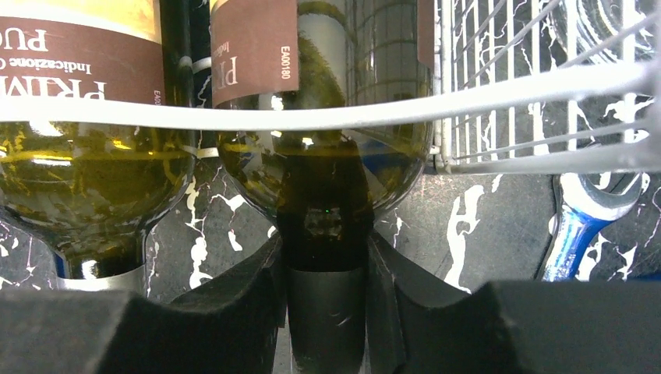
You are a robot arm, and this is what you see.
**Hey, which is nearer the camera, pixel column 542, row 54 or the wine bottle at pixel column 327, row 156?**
the wine bottle at pixel column 327, row 156

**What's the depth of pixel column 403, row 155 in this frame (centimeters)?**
10.4 cm

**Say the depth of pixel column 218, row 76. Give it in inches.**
4.0 in

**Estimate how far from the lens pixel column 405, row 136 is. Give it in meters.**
0.102 m

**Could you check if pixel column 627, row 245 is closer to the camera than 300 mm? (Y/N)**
Y

